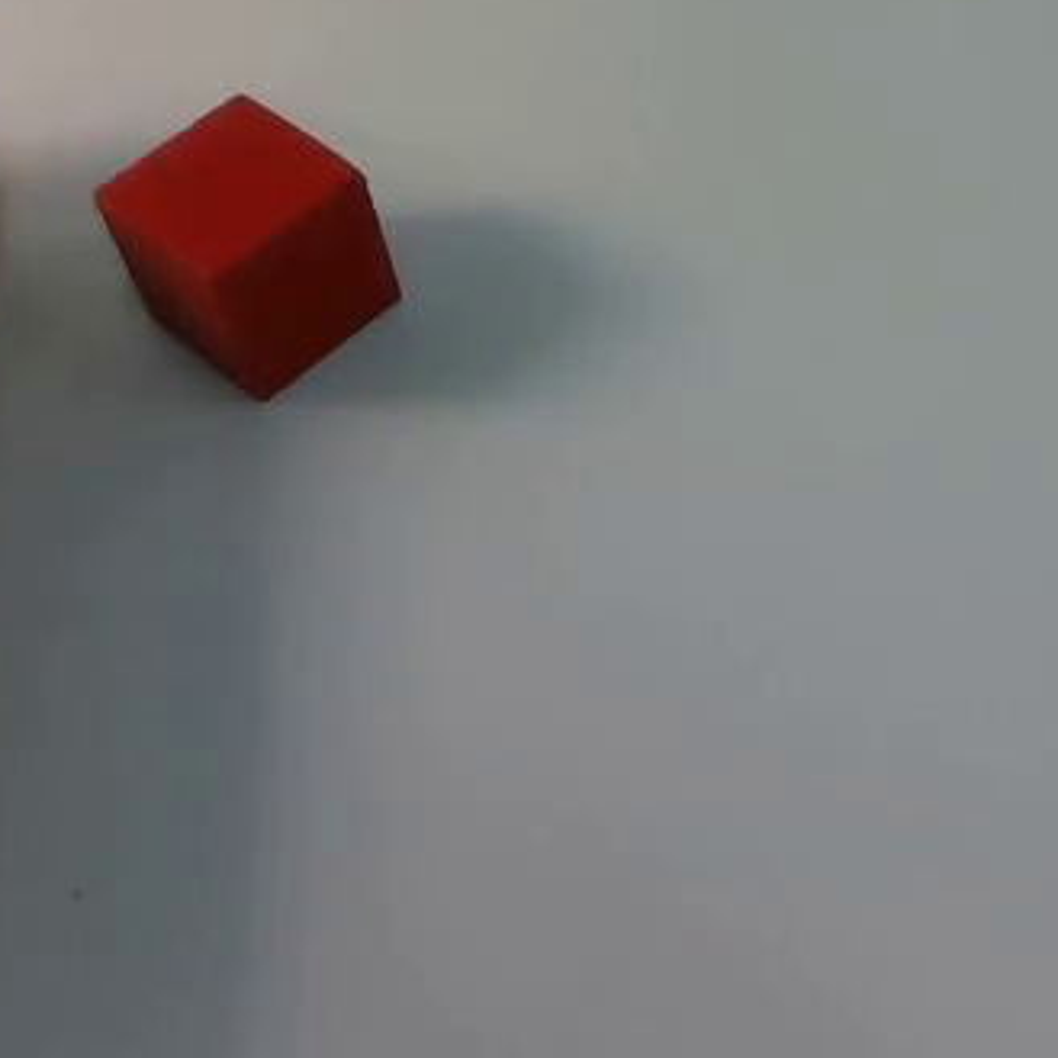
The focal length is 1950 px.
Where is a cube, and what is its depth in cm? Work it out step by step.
Location: (246, 242)
Endpoints: (175, 135), (335, 349)
Span in pixels = √((335 − 175)² + (349 − 135)²) = 267 px
True span ≈ 6.9 cm
Depth = focal length × true span ÷ span in pixels = 1950 × 6.9 ÷ 267 = 50.4 cm
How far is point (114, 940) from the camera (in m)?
0.42
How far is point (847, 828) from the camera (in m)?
0.42
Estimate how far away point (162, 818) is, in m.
0.44
